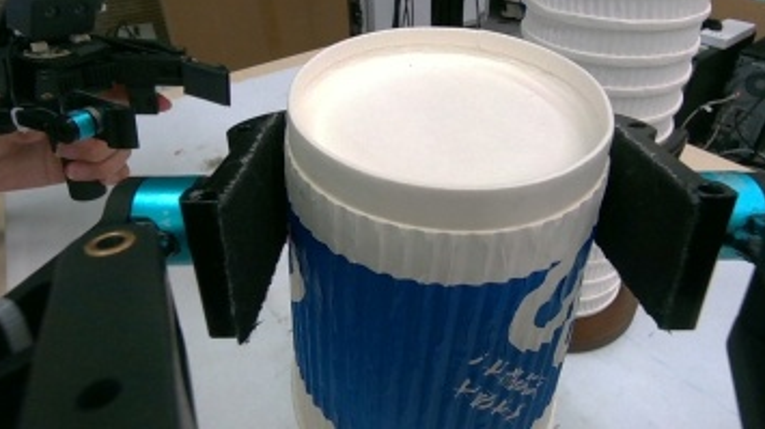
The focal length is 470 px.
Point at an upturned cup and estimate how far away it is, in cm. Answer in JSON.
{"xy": [442, 268], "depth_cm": 7.1}
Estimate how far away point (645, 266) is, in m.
0.082
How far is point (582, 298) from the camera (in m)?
0.265
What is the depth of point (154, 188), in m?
0.081
